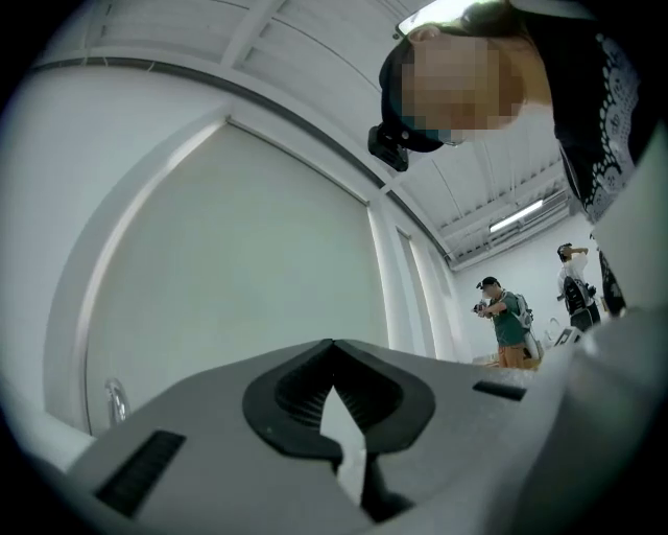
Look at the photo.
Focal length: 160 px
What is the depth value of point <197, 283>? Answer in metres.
0.463
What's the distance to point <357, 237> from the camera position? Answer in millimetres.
1282
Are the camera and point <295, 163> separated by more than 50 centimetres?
Yes
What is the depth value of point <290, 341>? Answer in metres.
0.619
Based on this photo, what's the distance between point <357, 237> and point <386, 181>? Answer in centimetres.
83.5
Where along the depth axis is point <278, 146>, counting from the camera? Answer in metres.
1.045
